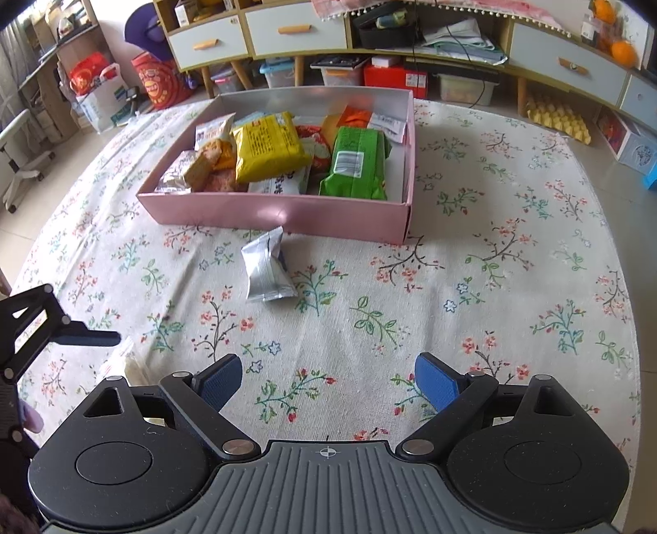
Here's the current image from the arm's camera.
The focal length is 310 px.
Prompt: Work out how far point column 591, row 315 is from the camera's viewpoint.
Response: 17.8 cm

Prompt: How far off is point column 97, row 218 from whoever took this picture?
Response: 31.1 cm

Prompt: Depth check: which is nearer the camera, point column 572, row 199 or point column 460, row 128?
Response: point column 572, row 199

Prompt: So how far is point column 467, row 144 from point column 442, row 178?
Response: 7.8 cm

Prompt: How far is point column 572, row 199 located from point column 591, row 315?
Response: 14.0 cm

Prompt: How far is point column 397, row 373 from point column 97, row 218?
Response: 39.6 cm

